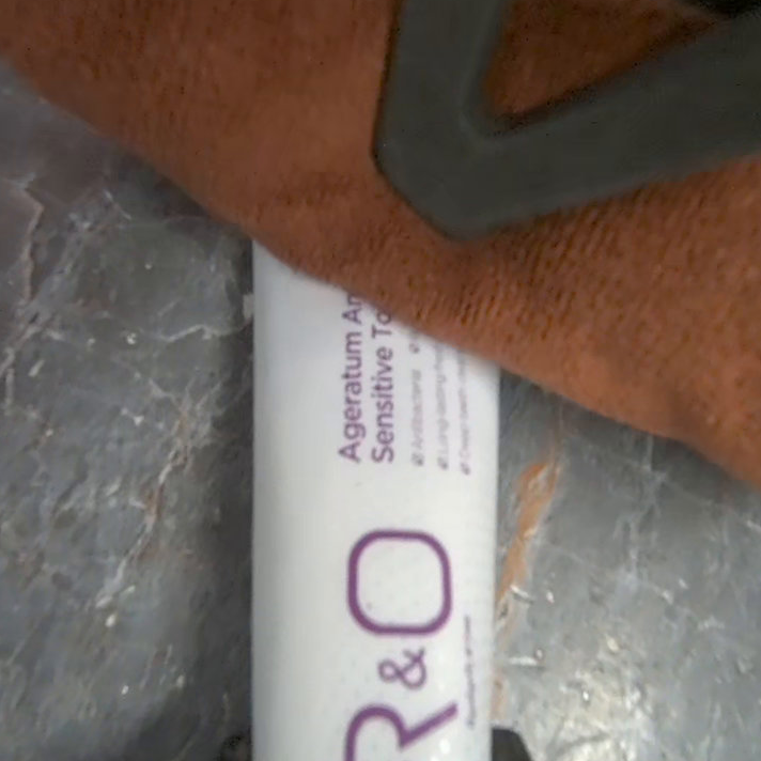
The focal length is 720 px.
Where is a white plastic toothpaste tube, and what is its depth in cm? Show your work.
Pixel: (375, 414)
Endpoints: (252, 646), (491, 646)
Apparent size = 491 - 252 = 239 px
True size ≈ 2.8 cm
Depth = focal length × true size / apparent size = 720 × 2.8 / 239 = 8.4 cm
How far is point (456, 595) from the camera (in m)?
0.083
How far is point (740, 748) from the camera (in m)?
0.113
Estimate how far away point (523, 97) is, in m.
0.079
